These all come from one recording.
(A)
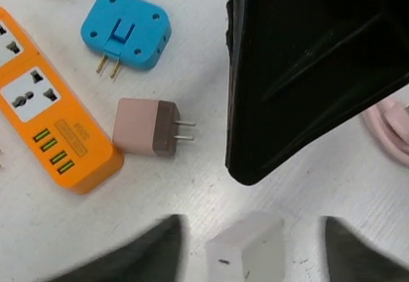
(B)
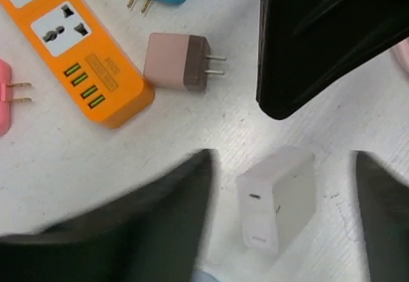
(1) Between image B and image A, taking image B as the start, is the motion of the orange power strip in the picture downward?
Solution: yes
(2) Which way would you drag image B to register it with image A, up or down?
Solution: down
